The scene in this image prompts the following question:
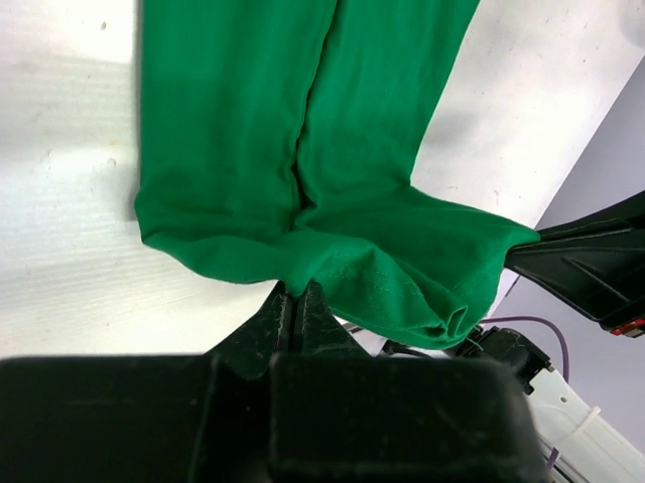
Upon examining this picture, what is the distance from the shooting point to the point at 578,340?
2.306ft

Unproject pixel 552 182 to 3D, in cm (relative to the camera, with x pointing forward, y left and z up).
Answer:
(59.3, -36.0, 9.5)

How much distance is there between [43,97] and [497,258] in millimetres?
226

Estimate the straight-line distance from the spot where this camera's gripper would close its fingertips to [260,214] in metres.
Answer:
0.099

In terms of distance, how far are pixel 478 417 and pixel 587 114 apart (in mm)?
631

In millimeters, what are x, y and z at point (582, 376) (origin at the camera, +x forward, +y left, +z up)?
(705, -481, -237)

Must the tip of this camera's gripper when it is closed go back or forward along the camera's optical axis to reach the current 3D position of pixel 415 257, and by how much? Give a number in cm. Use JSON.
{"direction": "forward", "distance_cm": 7.5}

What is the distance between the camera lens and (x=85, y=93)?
0.513 ft

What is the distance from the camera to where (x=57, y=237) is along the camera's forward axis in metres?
0.182

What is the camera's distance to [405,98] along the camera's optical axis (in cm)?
26.9

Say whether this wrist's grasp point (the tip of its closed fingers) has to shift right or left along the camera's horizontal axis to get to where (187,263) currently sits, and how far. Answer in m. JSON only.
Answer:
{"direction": "left", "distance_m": 0.057}

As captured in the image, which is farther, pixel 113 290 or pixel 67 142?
pixel 113 290

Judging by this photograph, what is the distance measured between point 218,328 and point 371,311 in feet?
0.520

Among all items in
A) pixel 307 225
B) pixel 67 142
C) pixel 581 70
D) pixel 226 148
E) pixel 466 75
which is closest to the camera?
pixel 67 142

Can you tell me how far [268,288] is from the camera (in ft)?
1.004

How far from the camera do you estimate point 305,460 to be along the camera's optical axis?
0.094ft

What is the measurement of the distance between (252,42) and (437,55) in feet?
0.466

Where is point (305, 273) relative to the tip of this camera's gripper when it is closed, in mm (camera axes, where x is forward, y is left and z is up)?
(-9, -2, 7)

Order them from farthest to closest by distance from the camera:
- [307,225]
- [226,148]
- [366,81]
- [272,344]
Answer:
[307,225], [366,81], [226,148], [272,344]

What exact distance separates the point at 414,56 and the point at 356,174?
0.272 ft

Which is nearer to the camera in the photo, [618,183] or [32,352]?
[32,352]

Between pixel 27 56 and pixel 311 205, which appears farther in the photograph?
pixel 311 205

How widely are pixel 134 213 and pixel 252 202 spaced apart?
6.5cm

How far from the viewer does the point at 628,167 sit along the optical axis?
0.604 metres

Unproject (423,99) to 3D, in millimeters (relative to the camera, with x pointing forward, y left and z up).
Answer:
(280, -77, 104)

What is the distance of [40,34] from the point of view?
0.453 feet

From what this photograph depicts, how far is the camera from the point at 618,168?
613mm
